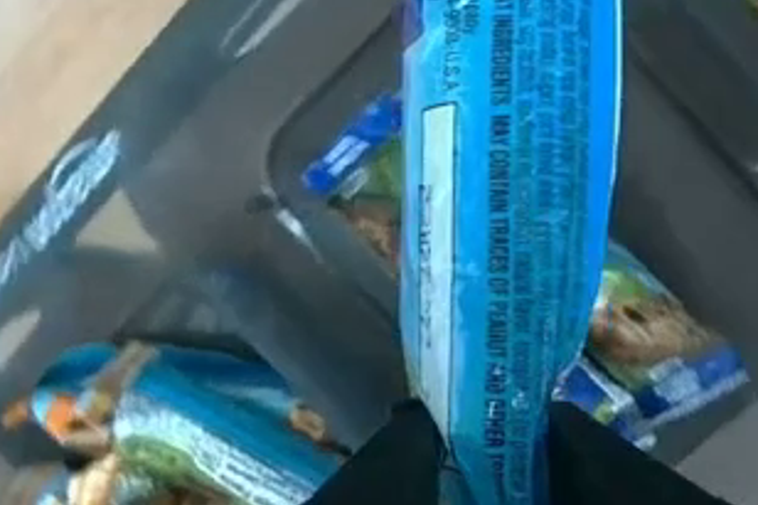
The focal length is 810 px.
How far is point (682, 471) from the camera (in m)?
0.274
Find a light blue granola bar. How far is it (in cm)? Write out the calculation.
Pixel: (500, 190)
Opposite edges: (399, 267), (601, 270)
Apparent size = √((601 - 399)² + (270 - 267)²) = 202 px
Physical size ≈ 2.5 cm
Distance = focal length · physical size / apparent size = 810 · 2.5 / 202 = 10.0 cm
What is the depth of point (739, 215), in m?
0.258
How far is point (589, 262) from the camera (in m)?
0.096
